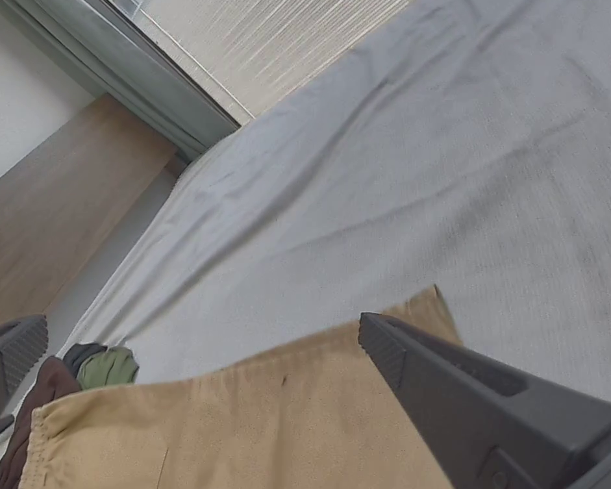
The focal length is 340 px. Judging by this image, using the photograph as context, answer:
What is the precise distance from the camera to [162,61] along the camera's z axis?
3.316ft

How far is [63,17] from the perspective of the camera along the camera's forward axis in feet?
2.570

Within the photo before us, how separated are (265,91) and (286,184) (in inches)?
27.52

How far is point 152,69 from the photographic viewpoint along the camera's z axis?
38.61 inches

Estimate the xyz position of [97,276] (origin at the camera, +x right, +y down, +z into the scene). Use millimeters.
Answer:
(-641, 135, 950)

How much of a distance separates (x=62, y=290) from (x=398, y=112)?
0.969 meters

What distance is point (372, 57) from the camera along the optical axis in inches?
25.06

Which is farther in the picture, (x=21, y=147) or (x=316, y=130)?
(x=21, y=147)

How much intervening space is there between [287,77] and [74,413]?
1.051 metres

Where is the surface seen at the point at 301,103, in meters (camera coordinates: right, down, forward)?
(0.002, -0.338, 0.786)

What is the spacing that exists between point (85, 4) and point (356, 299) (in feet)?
4.183

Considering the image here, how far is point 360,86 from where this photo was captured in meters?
0.589

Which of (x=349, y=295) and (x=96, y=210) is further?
(x=96, y=210)

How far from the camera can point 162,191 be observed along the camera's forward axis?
1.236 meters

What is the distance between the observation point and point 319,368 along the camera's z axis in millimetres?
271

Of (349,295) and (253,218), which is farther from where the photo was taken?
(253,218)

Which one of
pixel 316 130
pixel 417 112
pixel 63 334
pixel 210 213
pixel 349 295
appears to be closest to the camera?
pixel 349 295

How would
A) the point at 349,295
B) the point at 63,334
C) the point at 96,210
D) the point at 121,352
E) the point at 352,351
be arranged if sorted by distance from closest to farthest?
the point at 352,351, the point at 349,295, the point at 121,352, the point at 63,334, the point at 96,210

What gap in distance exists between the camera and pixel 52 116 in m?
0.935

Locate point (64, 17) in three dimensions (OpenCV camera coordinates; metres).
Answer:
(-0.820, -0.772, 0.784)

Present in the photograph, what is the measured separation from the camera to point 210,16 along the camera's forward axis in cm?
91.3

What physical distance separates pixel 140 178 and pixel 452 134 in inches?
42.70

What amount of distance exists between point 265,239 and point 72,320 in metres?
0.763
